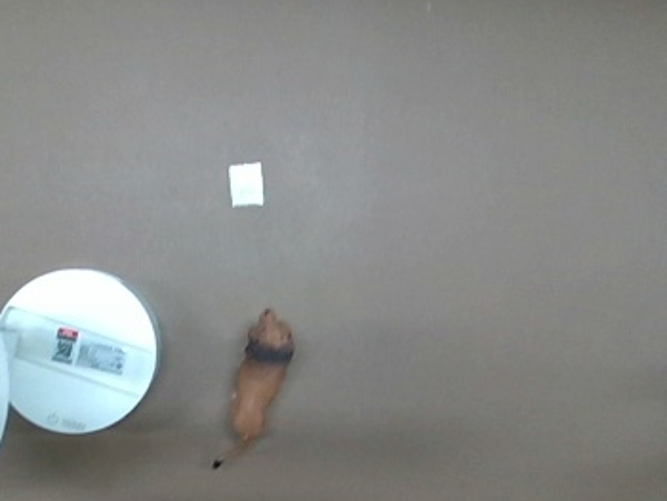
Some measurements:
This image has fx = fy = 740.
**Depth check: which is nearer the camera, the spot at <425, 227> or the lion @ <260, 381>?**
The lion @ <260, 381> is closer.

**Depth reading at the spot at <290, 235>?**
56.6 centimeters, roughly.

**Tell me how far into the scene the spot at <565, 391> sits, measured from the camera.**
Approximately 58.9 centimeters.

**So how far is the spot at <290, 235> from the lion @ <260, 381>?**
Just about 12.1 centimeters.

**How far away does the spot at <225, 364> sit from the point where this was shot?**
55.6 centimeters from the camera.

